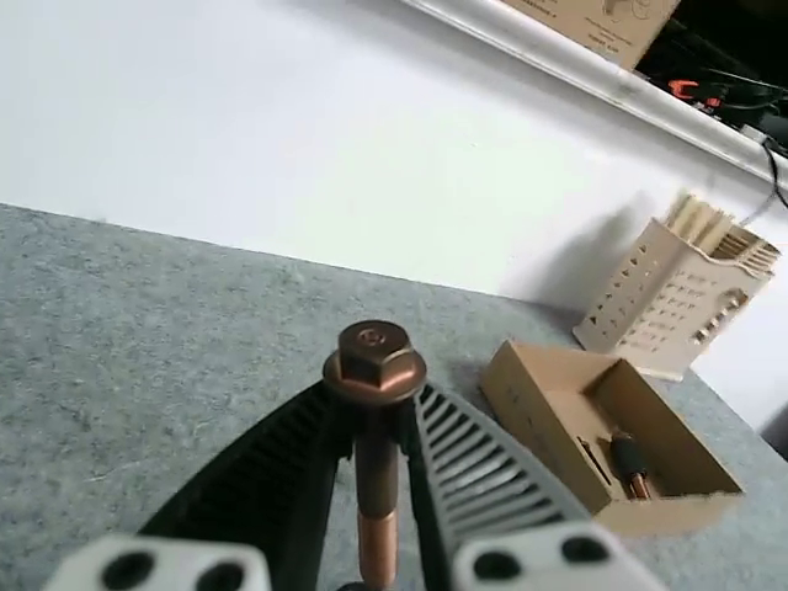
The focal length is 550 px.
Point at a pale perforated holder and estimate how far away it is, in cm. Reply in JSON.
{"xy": [671, 297], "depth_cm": 59.2}
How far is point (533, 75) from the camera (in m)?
0.503
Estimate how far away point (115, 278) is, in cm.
39.9
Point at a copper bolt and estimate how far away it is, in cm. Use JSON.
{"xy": [376, 408], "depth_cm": 11.4}
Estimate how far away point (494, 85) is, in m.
0.495
